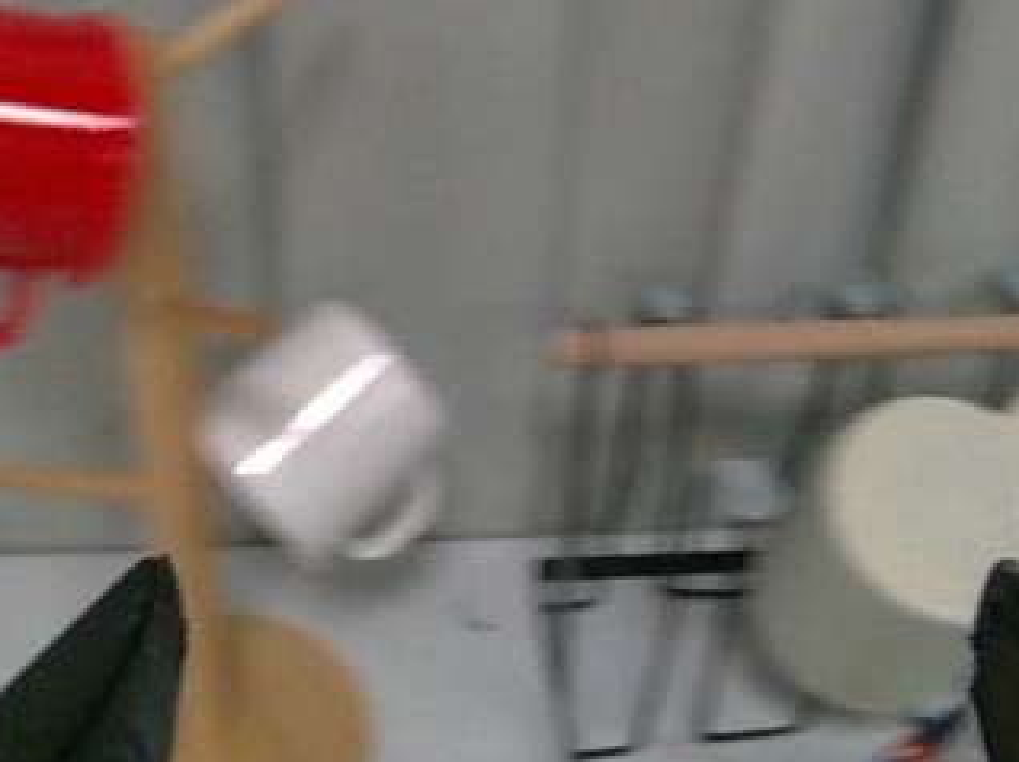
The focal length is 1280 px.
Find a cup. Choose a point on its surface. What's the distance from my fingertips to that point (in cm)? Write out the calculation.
Where the fingertips would meet: at (547, 571), depth ≈ 10.2 cm
Cup: at (318, 433), depth ≈ 41.1 cm
Forward = object depth − fingertip depth = 41.1 − 10.2 = 30.9 cm
Right of the fingertips ≈ -4.6 cm
Down from the fingertips ≈ 2.1 cm
Total distance = √(forward² + right² + down²) = √(30.9² + (-4.6)² + 2.1²) = 31.3 cm
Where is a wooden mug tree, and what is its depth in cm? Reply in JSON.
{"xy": [277, 731], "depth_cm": 48.6}
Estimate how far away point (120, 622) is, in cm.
8.8
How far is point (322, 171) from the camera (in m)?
0.438
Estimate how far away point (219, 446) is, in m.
0.408
